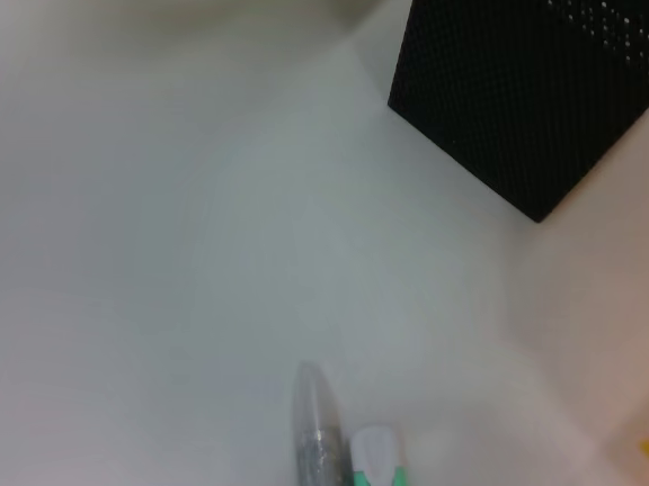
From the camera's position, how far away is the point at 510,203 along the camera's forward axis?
0.802 ft

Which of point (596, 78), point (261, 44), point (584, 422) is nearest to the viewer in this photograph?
point (596, 78)

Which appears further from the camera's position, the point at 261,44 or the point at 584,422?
the point at 261,44

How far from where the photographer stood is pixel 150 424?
0.21 m

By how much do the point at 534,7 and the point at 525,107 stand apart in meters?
0.04

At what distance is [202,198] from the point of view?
24.0 cm

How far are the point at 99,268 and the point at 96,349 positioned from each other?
2.7 cm

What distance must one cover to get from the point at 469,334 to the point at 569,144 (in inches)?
2.70

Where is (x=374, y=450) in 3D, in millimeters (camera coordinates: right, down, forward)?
(15, 63, 207)

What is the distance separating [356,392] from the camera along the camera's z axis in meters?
0.22

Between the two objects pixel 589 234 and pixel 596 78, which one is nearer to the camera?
pixel 596 78

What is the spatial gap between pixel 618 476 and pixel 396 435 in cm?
6.9

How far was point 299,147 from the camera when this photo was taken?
24.9cm

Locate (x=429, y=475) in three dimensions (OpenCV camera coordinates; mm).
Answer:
(32, 71, 209)

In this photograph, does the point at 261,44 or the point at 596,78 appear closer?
the point at 596,78

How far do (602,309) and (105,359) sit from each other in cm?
16.5

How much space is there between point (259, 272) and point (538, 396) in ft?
0.33

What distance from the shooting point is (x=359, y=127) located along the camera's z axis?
0.831ft

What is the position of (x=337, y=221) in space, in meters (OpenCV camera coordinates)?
(0.005, -0.008, 0.239)

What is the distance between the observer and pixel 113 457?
20.7 cm

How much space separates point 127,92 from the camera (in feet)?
0.83

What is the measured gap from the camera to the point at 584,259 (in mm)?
238

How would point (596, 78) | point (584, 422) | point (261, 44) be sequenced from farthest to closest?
point (261, 44), point (584, 422), point (596, 78)
